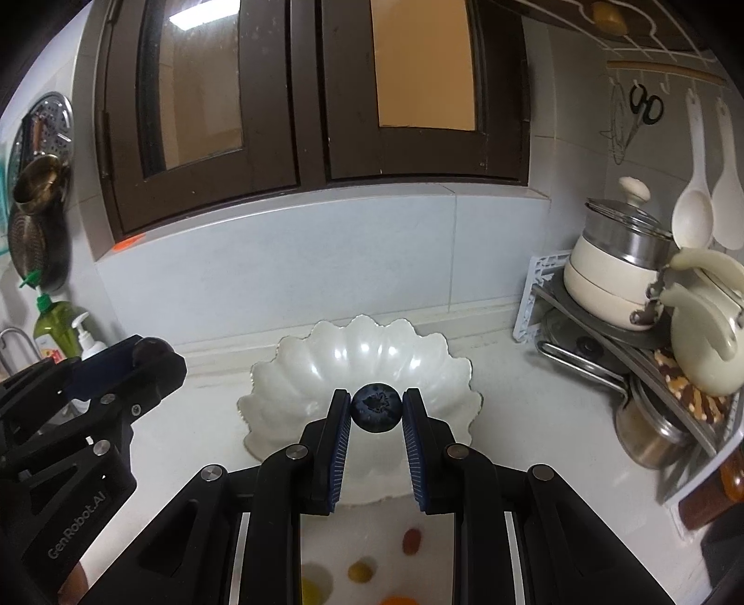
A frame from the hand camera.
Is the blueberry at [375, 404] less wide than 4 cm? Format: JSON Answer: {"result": true}
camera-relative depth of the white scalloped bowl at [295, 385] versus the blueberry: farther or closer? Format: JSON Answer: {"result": "farther"}
